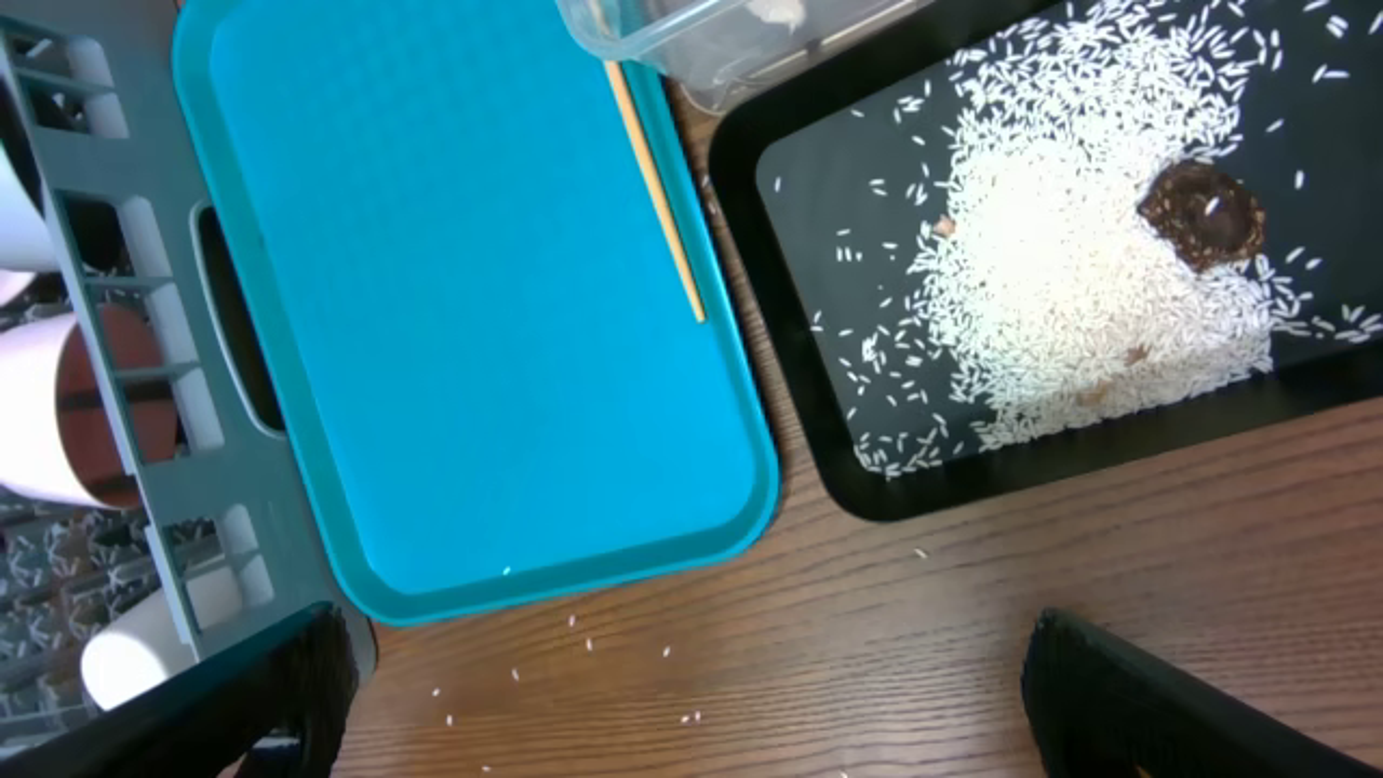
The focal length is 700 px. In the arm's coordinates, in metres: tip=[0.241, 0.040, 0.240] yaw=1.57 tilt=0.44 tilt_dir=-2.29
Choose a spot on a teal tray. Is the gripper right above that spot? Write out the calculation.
Teal tray: pixel (526, 411)
Spot straight below the gripper: (866, 392)
Error right in the picture ≈ -0.185 m
Error up in the picture ≈ -0.023 m
Picture right, in the arm's axes = (cos(yaw), sin(yaw)) = (cos(1.57), sin(1.57)) = (0.001, 1.000)
Picture up, in the arm's axes = (-sin(yaw), cos(yaw)) = (-1.000, 0.001)
Move = error right × picture right + error up × picture up = -0.185 × (0.001, 1.000) + (-0.023) × (-1.000, 0.001) = (0.023, -0.185) m
New position = tip + move = (0.241, 0.040) + (0.023, -0.185) = (0.264, -0.145) m
Length of the move = √(0.023² + (-0.185)²) = 0.186 m
Lined up (within 0.02 m)? 0.186 ≥ 0.02, so no
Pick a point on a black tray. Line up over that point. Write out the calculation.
Black tray: pixel (1327, 377)
Spot straight below the gripper: (866, 392)
Error right in the picture ≈ 0.167 m
Error up in the picture ≈ 0.017 m
Picture right, in the arm's axes = (cos(yaw), sin(yaw)) = (cos(1.57), sin(1.57)) = (0.001, 1.000)
Picture up, in the arm's axes = (-sin(yaw), cos(yaw)) = (-1.000, 0.001)
Move = error right × picture right + error up × picture up = 0.167 × (0.001, 1.000) + 0.017 × (-1.000, 0.001) = (-0.017, 0.167) m
New position = tip + move = (0.241, 0.040) + (-0.017, 0.167) = (0.224, 0.207) m
Length of the move = √((-0.017)² + 0.167²) = 0.168 m
Lined up already (within 0.02 m)? 0.168 ≥ 0.02, so no
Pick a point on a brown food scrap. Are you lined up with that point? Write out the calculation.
Brown food scrap: pixel (1202, 212)
Spot straight below the gripper: (866, 392)
Error right in the picture ≈ 0.120 m
Error up in the picture ≈ 0.076 m
Picture right, in the arm's axes = (cos(yaw), sin(yaw)) = (cos(1.57), sin(1.57)) = (0.001, 1.000)
Picture up, in the arm's axes = (-sin(yaw), cos(yaw)) = (-1.000, 0.001)
Move = error right × picture right + error up × picture up = 0.120 × (0.001, 1.000) + 0.076 × (-1.000, 0.001) = (-0.076, 0.120) m
New position = tip + move = (0.241, 0.040) + (-0.076, 0.120) = (0.165, 0.160) m
Length of the move = √((-0.076)² + 0.120²) = 0.142 m
Lined up (within 0.02 m)? 0.142 ≥ 0.02, so no
